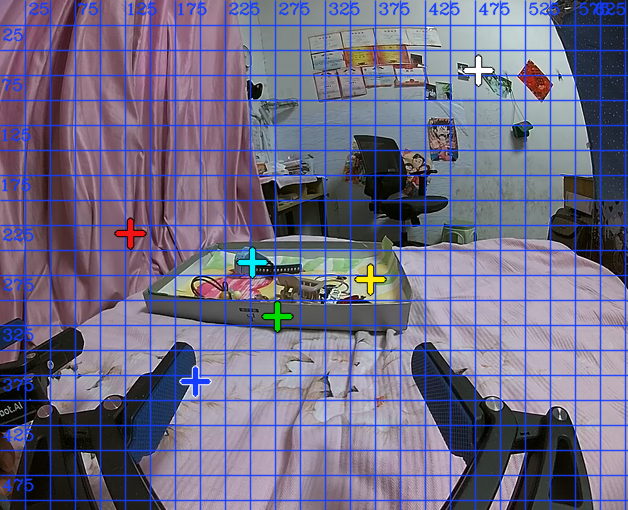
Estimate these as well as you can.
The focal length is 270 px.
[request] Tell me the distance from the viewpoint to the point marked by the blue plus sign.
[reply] 7.8 in.
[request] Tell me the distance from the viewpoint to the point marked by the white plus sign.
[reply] 63.2 in.
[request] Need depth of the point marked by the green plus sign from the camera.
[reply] 11.6 in.
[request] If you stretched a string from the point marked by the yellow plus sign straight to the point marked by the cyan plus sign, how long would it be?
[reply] 7.8 in.
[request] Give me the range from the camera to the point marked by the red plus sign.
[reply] 24.1 in.
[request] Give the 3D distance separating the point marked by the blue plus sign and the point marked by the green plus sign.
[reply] 4.7 in.
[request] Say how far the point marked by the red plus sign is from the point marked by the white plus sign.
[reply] 103.7 in.
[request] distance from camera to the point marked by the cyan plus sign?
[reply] 18.0 in.
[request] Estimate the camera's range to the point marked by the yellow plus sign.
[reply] 16.5 in.
